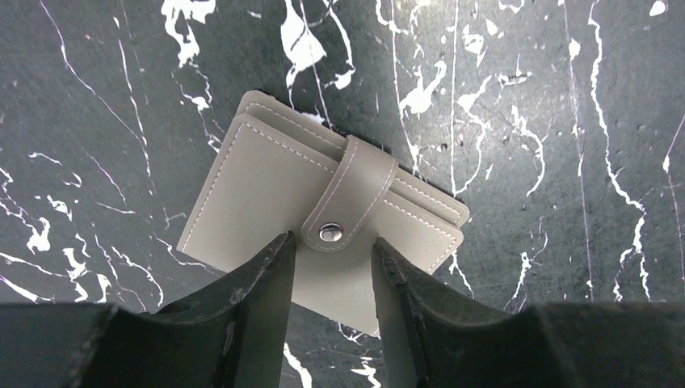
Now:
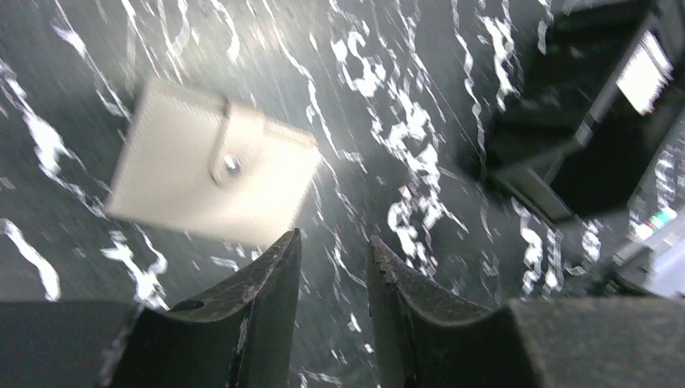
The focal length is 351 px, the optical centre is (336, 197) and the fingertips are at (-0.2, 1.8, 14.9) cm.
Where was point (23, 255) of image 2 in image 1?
[290, 365]
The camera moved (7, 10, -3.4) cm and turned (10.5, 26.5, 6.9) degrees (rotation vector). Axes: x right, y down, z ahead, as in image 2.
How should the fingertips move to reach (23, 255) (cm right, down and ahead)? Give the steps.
Match in image 1: (290, 365)
Lens distortion: small
With the camera's turn undone = (290, 365) rotated by (-10.5, -26.5, -6.9) degrees = (114, 516)
Shift in y = 516 - 255 = 261 px
Pixels from centre = 516 - 197 = 319 px
Depth = (focal length * move down - pixels from centre * move ahead) / shift = (351 * 10 - 319 * (-3.4)) / 261 = (3510 - (-1084.6)) / 261 = 4594.6 / 261 = 17.6 cm
Right of the camera ≈ -16.0 cm
Down from the camera ≈ 3.0 cm
From the fingertips = (right, down, depth) - fingertips = (-16.0, 3.0, 17.6) - (-0.2, 1.8, 14.9) = (-15.8, 1.2, 2.7) cm
If I closed now, would that point be between the fingertips? no
